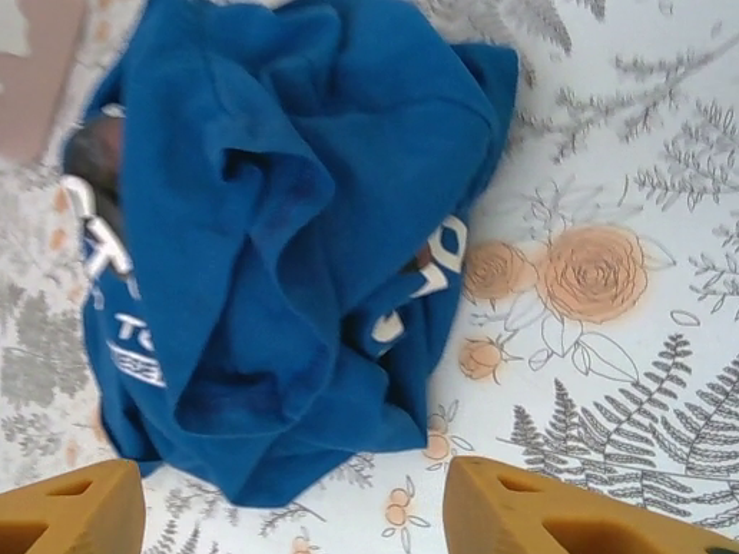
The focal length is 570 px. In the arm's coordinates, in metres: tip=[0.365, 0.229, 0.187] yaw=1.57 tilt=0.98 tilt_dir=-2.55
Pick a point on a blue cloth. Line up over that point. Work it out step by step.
Blue cloth: at (307, 136)
Spot straight below the gripper: (571, 467)
Gap right in the picture ~ -0.065 m
Gap up in the picture ~ 0.134 m
Picture right, in the arm's axes = (cos(yaw), sin(yaw)) = (cos(1.57), sin(1.57)) = (0.001, 1.000)
Picture up, in the arm's axes = (-sin(yaw), cos(yaw)) = (-1.000, 0.001)
Move = gap right * picture right + gap up * picture up = -0.065 * (0.001, 1.000) + 0.134 * (-1.000, 0.001) = (-0.134, -0.065) m
Target = tip + move = (0.365, 0.229) + (-0.134, -0.065) = (0.231, 0.164) m
Distance to move = sqrt((-0.134)**2 + (-0.065)**2) = 0.149 m
Lined up already (within 0.02 m)? 0.149 >= 0.02, so no
